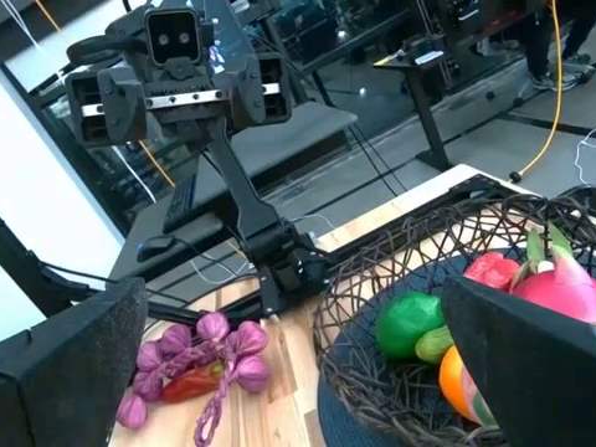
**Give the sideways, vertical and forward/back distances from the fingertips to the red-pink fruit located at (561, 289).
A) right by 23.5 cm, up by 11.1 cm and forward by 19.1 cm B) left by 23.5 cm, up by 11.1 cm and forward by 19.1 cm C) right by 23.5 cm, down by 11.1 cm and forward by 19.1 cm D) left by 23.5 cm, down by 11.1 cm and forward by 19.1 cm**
C) right by 23.5 cm, down by 11.1 cm and forward by 19.1 cm

